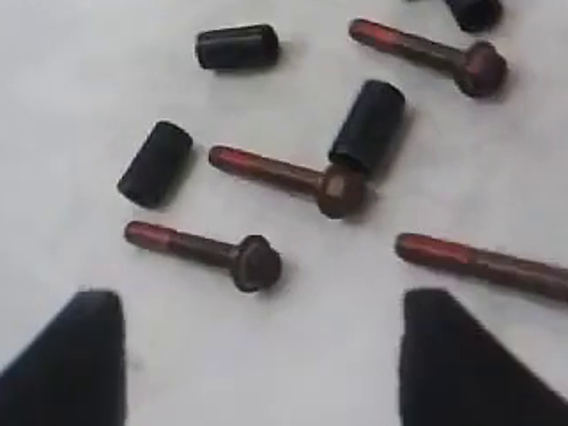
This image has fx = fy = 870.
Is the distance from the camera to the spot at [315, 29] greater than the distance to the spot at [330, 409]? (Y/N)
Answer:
Y
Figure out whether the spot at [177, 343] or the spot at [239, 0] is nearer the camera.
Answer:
spot at [177, 343]
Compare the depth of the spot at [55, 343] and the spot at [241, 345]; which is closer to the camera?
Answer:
spot at [55, 343]
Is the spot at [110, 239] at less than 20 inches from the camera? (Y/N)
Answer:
Y
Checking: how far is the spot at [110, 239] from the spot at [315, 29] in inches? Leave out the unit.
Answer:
4.9
